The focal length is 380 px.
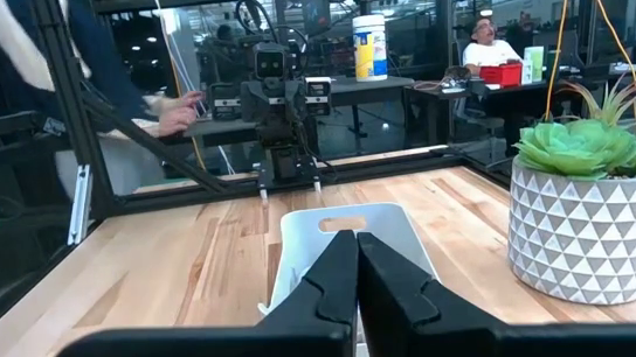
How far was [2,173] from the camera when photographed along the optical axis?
0.783 metres

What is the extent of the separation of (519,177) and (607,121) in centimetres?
10.1

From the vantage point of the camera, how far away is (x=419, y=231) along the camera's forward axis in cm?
55.9

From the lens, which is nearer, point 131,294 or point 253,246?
point 131,294

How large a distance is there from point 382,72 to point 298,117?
2.868 ft

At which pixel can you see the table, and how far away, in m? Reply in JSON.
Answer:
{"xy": [201, 240], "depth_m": 0.608}

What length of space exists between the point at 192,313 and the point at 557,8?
3.836 meters

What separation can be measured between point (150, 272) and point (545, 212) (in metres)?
0.488

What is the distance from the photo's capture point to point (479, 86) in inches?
94.31

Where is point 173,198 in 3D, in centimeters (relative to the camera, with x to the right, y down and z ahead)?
(-29.2, 4.1, 77.1)

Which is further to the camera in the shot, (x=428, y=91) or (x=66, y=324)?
(x=428, y=91)

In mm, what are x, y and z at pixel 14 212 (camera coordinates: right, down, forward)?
(-622, 71, 780)

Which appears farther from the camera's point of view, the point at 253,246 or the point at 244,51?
the point at 244,51

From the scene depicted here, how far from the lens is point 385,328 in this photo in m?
0.074

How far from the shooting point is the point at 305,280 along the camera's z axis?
0.074 meters

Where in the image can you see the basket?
(386, 232)

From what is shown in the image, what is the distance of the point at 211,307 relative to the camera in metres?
0.432

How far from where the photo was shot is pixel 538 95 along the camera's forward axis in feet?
8.046

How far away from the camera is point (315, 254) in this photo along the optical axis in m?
0.440
